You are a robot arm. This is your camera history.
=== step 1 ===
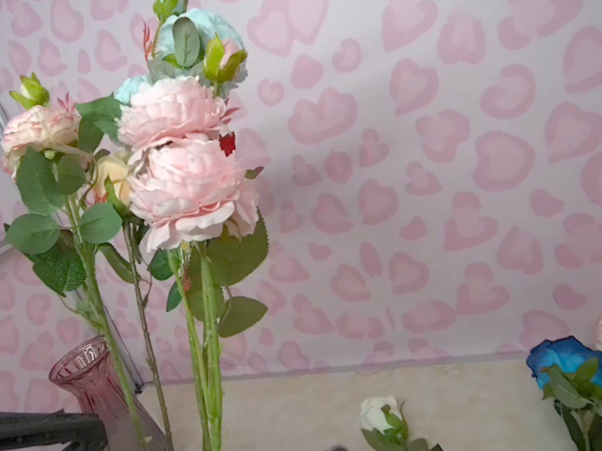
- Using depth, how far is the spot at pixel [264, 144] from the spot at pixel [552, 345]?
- 43.2 cm
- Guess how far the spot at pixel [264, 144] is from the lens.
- 68.4 cm
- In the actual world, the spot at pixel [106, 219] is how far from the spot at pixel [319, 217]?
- 46.7 cm
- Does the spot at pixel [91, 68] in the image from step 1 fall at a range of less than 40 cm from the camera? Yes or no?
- no
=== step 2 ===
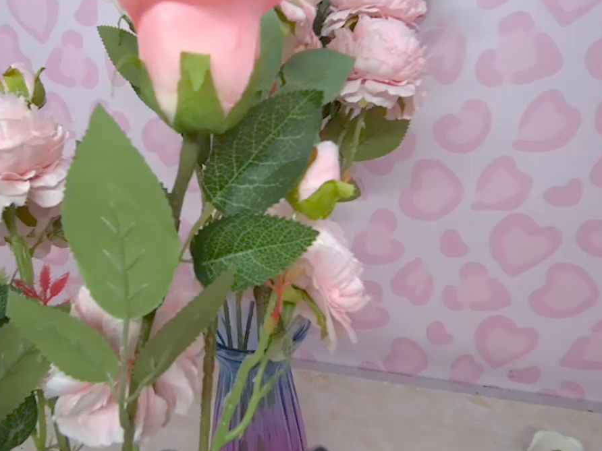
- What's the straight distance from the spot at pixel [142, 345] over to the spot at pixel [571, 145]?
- 51.2 cm
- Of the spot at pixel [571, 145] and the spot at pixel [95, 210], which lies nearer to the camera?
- the spot at pixel [95, 210]
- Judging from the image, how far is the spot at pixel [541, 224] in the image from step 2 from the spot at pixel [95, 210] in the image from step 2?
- 54.1 cm
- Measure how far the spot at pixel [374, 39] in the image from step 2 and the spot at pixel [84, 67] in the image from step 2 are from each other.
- 42.3 cm
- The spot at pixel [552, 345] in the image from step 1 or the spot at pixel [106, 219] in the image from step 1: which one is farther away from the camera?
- the spot at pixel [552, 345] in the image from step 1
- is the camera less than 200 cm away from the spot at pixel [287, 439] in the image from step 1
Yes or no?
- yes
